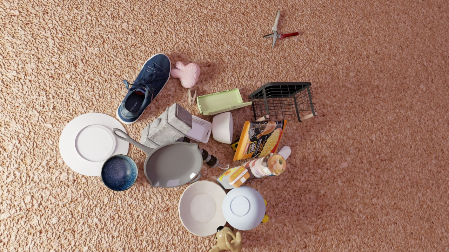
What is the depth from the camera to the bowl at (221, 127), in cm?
117.6
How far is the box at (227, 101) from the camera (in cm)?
122.7
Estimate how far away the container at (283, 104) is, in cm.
127.0
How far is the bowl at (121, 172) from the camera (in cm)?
101.4
